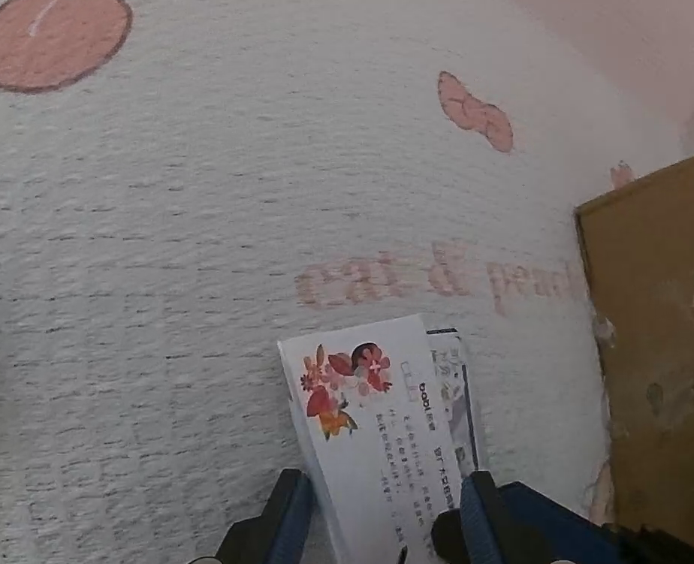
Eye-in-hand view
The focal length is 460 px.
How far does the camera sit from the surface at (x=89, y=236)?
0.109 metres
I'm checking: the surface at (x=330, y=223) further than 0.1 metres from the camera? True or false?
true
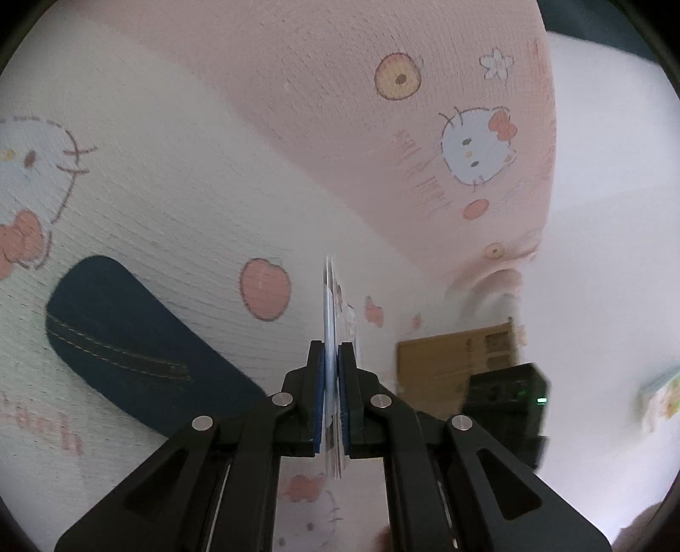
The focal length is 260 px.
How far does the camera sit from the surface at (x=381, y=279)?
0.405 metres
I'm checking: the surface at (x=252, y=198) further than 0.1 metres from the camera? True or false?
true
